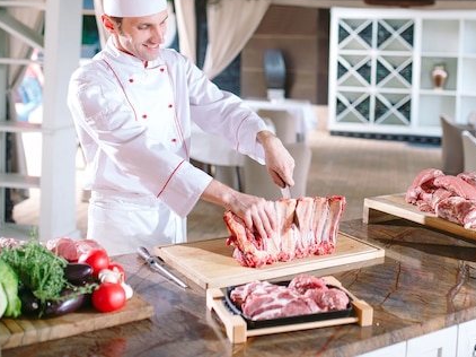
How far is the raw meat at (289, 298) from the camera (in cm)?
149.2
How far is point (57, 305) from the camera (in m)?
1.39
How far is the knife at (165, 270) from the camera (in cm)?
180.8
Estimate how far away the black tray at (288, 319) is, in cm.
144.1
